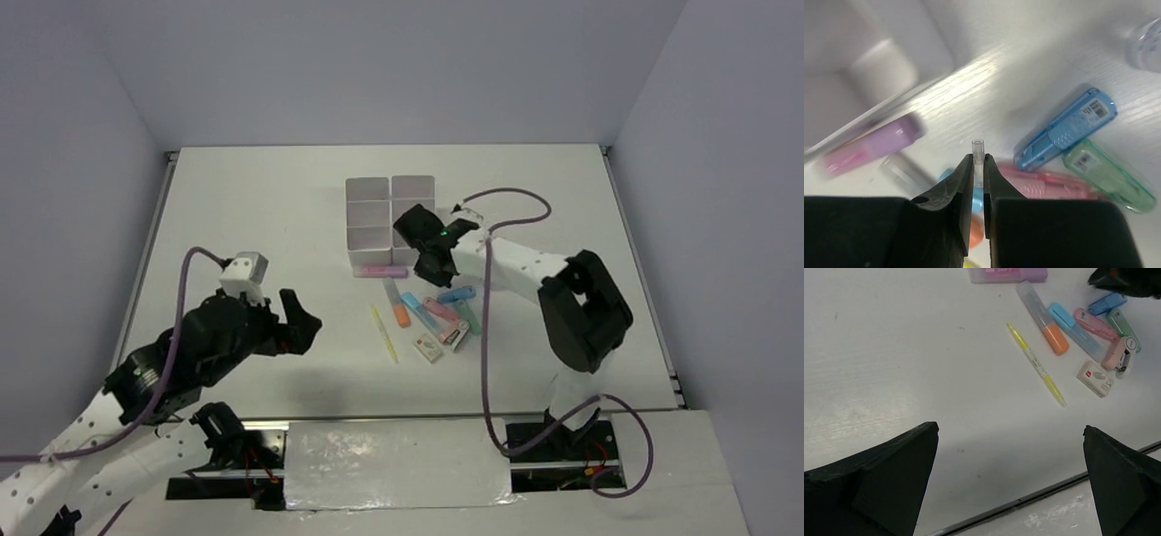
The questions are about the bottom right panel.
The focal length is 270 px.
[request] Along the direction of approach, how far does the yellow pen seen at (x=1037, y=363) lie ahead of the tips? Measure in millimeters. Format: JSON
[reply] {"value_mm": 203}
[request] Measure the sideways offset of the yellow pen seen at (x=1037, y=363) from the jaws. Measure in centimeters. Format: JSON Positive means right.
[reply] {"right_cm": 2.9}
